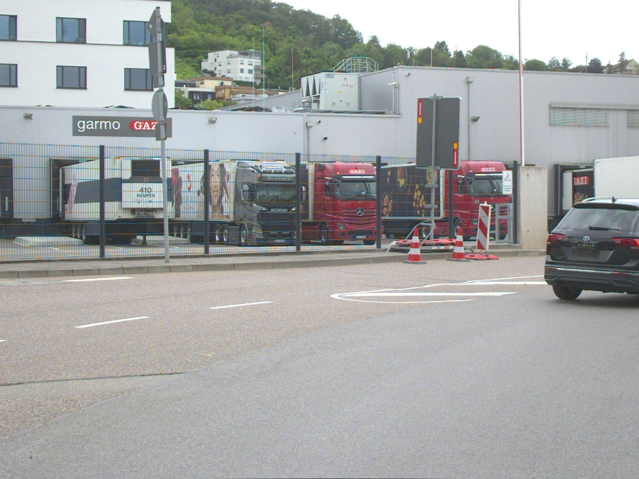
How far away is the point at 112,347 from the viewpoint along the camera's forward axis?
44.9ft

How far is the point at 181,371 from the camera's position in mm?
12184

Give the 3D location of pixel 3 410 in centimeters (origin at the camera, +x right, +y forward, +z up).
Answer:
(-222, 966, -120)

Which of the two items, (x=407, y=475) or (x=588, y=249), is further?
(x=588, y=249)

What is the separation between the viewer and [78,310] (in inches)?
670

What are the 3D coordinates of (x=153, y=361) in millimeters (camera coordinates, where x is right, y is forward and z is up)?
(-1531, 12666, -1122)

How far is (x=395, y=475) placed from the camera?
7.96 meters

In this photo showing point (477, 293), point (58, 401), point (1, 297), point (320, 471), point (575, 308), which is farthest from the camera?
point (477, 293)

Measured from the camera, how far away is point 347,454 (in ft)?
28.3

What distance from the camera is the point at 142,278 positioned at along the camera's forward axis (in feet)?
73.9

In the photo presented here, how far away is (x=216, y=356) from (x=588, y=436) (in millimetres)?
4620

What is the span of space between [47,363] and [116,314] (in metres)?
4.50

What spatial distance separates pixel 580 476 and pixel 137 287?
44.0 feet

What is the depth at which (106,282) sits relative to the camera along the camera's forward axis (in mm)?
21225

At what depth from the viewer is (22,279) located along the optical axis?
2155 centimetres

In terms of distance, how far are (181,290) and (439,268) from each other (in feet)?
27.1

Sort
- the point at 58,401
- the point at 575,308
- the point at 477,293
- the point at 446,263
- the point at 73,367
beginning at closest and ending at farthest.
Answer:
the point at 58,401, the point at 73,367, the point at 575,308, the point at 477,293, the point at 446,263

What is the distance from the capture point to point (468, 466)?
327 inches

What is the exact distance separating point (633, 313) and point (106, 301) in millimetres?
7323

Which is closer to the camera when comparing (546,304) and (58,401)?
(58,401)

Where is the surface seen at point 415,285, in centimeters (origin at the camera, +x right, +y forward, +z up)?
(164, 2318, -78)

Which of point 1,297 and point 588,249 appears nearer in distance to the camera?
point 1,297

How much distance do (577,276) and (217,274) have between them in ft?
22.1
